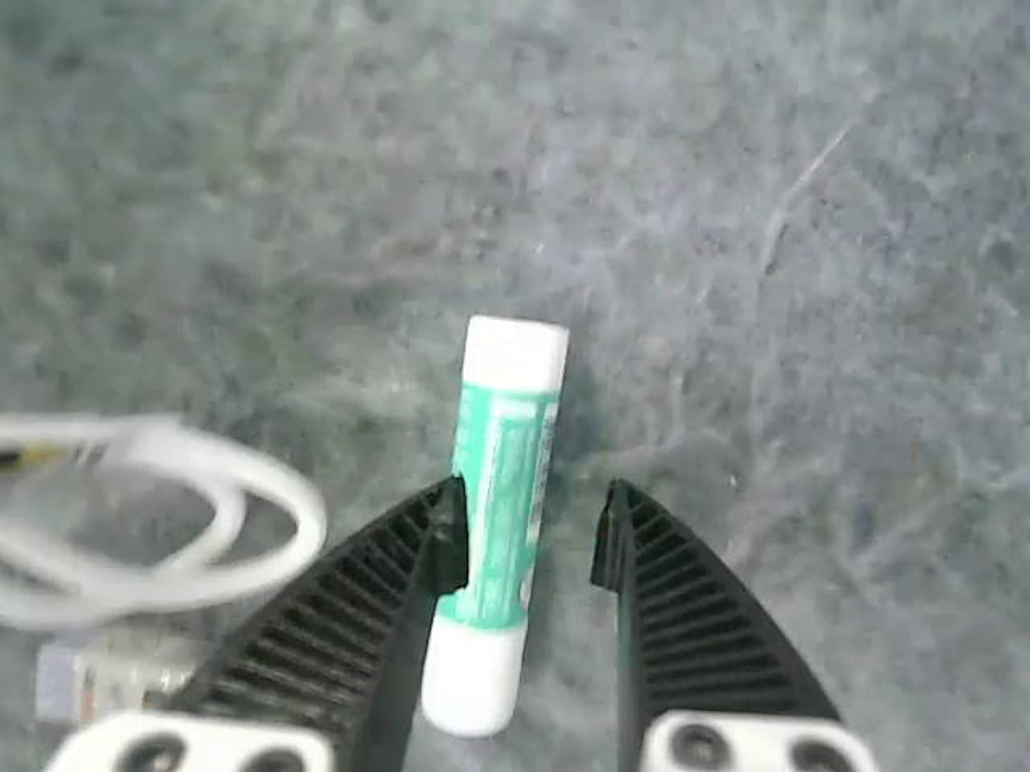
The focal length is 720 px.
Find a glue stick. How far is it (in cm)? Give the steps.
Location: (502, 537)
Edges: (460, 734), (520, 320)
Span in pixels = sqrt((520 - 460)^2 + (734 - 320)^2) = 418 px
True span: about 8.3 cm
Distance from the camera = focal length * true span / span in pixels = 720 * 8.3 / 418 = 14.3 cm
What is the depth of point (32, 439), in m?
0.164
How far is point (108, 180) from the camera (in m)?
0.164
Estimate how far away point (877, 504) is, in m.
0.153
